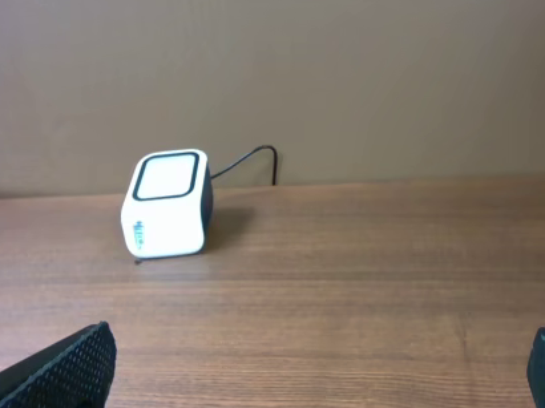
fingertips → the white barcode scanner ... 16 in
